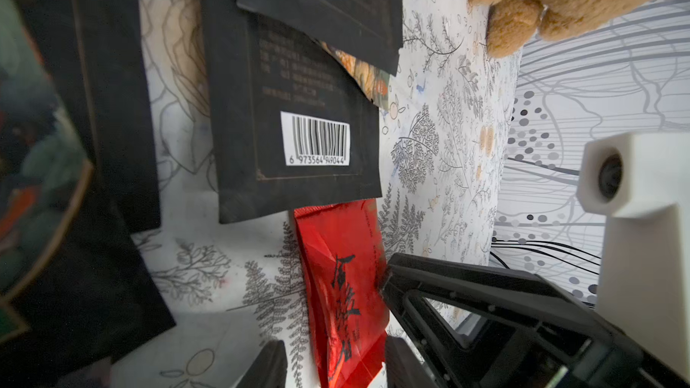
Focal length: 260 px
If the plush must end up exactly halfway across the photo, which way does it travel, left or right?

left

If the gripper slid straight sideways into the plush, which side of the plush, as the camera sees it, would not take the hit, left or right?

right

